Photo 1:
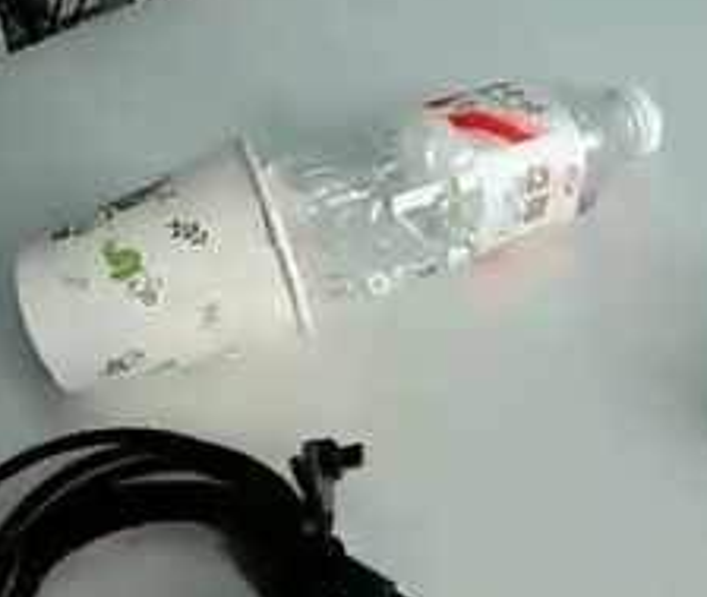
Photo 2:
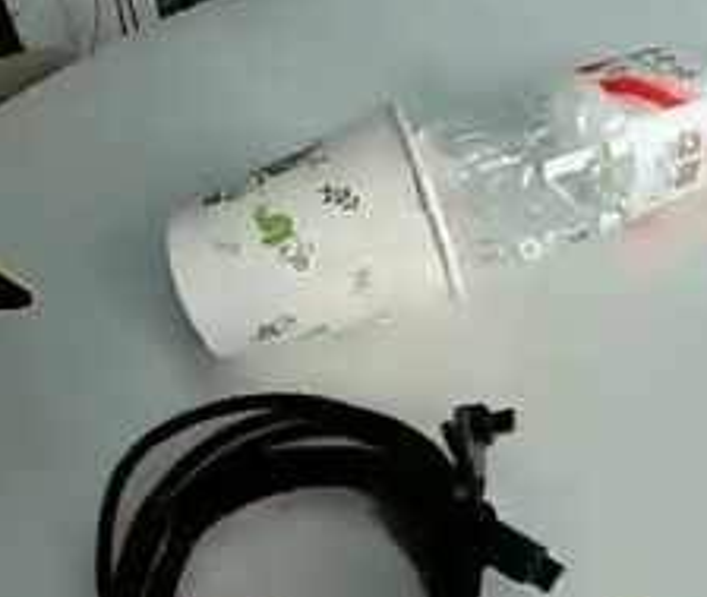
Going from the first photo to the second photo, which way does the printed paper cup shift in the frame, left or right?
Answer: Right
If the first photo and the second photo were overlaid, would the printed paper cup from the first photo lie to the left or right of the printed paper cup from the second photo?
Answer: Left
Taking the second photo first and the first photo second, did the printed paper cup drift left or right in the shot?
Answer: Left
